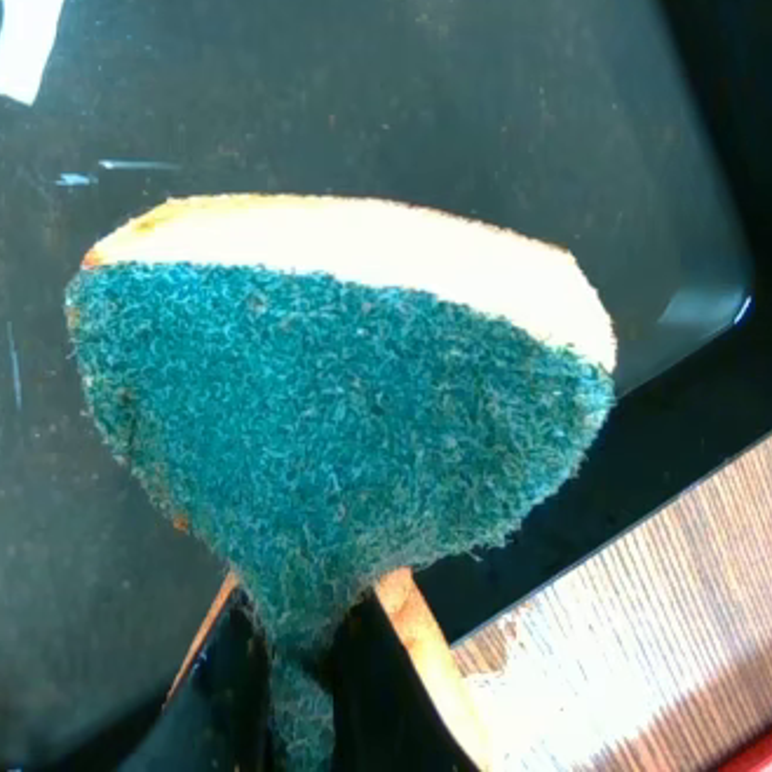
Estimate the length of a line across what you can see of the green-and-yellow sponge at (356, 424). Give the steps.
Real span ≈ 4.8 cm
Opposite edges: (174, 524), (596, 293)
Span in the image = √((596 - 174)² + (524 - 293)²) = 481 px
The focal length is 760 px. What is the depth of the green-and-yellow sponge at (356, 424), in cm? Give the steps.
Distance = focal length × real span / span in the image = 760 × 4.8 / 481 = 7.6 cm
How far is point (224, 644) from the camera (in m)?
0.075
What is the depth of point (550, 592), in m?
0.226
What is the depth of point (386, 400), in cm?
7.1
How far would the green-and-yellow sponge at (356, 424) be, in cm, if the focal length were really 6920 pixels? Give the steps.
Distance = focal length × real span / span in the image = 6920 × 4.8 / 481 = 69.1 cm
